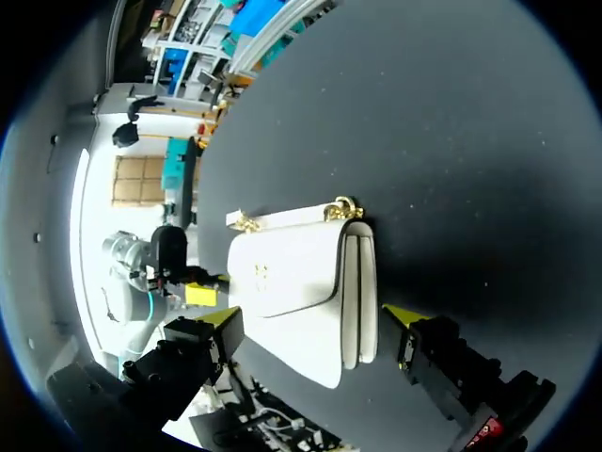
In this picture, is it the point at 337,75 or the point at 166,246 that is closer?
the point at 337,75

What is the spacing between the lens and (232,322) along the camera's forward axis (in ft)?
0.33

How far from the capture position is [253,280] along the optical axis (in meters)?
0.21

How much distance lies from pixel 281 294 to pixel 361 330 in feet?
0.24

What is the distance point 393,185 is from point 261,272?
14.8 cm

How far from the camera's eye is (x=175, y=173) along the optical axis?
3.647 feet

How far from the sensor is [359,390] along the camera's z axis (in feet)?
0.53

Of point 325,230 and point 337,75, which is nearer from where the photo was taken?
point 325,230

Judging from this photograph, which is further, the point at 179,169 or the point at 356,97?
the point at 179,169

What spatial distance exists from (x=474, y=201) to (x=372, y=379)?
180 mm

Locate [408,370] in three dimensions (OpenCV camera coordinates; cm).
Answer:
(4.4, 6.3, 6.8)

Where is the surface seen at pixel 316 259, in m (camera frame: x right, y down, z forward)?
(0.003, 0.018, 0.143)

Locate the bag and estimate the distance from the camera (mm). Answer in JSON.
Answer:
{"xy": [296, 283], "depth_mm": 153}

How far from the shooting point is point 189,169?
1.17 metres

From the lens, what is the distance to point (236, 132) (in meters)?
0.39

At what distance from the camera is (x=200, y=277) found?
0.953 ft

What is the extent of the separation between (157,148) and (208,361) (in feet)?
11.59

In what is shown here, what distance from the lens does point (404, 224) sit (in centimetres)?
13.8
